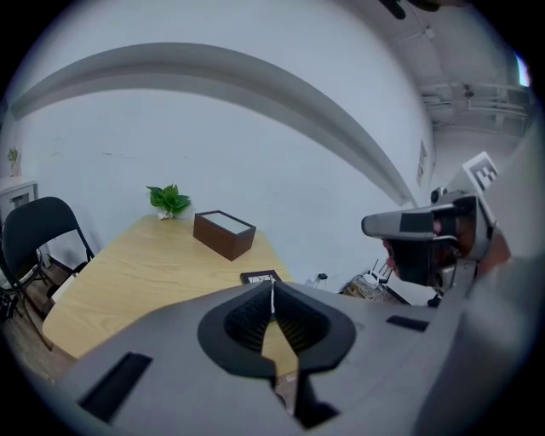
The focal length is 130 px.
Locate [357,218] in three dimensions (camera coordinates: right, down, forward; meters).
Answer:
(0.767, 0.001, 1.043)

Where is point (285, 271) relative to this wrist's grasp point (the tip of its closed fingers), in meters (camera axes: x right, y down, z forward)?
(0.040, 0.140, 0.337)

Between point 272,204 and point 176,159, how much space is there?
1.802ft

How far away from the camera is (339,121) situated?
64.5 centimetres

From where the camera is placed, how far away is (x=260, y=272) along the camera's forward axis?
0.388 m

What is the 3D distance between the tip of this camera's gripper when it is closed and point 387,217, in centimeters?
13.6

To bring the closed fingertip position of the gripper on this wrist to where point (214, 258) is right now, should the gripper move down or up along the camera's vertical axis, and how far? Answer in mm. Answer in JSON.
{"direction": "down", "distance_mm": 81}

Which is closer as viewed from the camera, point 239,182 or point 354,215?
point 239,182

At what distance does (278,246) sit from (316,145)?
690 millimetres

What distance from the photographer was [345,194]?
905 millimetres

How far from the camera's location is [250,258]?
46.0 cm

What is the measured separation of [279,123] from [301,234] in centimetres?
70.1

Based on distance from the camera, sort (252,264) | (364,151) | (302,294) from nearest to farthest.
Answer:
(302,294) → (252,264) → (364,151)

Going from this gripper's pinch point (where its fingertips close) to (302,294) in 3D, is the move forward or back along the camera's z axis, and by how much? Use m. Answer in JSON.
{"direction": "back", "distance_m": 0.031}

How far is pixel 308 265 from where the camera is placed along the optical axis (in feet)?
3.264

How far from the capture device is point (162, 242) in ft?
1.233

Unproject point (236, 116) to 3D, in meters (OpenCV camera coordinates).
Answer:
(-0.179, -0.505, 0.524)

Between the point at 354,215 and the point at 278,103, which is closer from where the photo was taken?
the point at 278,103

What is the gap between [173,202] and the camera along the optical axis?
1.692ft

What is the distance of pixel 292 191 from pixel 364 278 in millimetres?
1612

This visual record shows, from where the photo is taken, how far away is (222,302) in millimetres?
66

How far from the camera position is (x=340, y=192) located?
0.880 m

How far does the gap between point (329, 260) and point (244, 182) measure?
3.192ft

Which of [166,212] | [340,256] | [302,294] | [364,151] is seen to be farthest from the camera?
[340,256]

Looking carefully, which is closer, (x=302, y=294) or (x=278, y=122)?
(x=302, y=294)

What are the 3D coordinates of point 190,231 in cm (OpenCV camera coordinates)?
(-35.9, 5.7, 50.6)

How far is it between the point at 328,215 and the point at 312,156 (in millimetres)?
439
